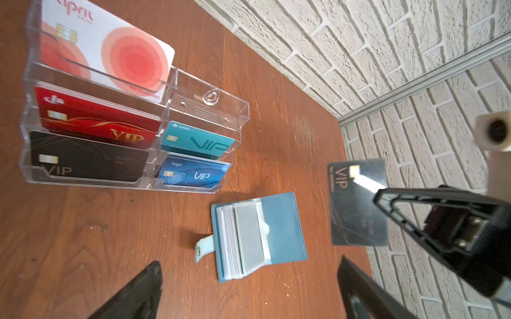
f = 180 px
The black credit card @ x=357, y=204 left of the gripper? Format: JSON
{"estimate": false}

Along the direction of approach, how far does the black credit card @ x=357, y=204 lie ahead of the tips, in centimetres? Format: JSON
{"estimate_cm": 8.4}

